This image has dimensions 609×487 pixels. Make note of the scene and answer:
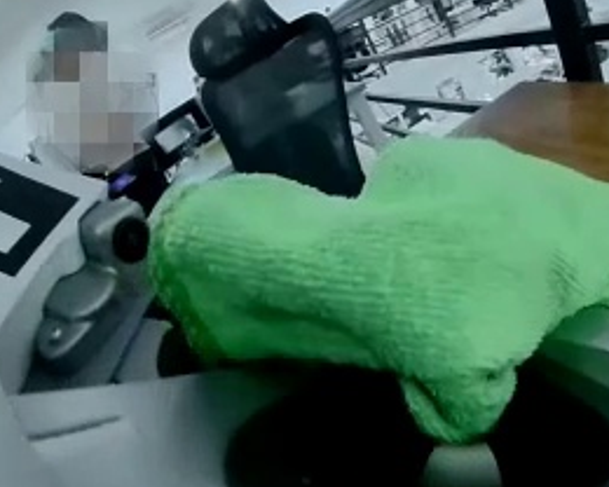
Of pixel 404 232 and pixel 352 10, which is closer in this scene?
pixel 404 232

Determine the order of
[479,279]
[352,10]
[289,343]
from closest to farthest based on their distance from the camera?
[479,279] → [289,343] → [352,10]

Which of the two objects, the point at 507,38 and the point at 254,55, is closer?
the point at 507,38

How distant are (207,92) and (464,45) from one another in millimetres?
771

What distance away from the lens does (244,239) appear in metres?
0.08

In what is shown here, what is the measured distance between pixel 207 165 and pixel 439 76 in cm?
345.5

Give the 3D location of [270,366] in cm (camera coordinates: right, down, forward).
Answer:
(-0.9, 3.0, 9.4)

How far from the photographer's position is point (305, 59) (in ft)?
2.63

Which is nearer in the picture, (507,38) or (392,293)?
(392,293)

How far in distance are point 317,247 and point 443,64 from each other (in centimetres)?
442.3

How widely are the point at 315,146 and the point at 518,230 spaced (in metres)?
0.85

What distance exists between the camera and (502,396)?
7.0 centimetres

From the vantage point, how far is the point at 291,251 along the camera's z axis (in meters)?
0.08

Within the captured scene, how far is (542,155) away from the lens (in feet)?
0.97

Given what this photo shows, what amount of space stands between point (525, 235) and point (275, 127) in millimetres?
939

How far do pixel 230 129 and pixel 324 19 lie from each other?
457 mm

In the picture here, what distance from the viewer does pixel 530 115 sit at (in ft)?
1.20

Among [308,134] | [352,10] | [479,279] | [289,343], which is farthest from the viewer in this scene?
[352,10]

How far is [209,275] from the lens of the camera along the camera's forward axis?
87mm

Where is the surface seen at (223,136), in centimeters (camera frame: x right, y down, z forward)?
(-25.3, -30.6, 110.1)

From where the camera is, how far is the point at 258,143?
1.02 m

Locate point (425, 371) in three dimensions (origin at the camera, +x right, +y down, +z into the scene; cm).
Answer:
(2.2, 2.7, 6.9)

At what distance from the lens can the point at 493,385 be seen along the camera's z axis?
6.8 centimetres
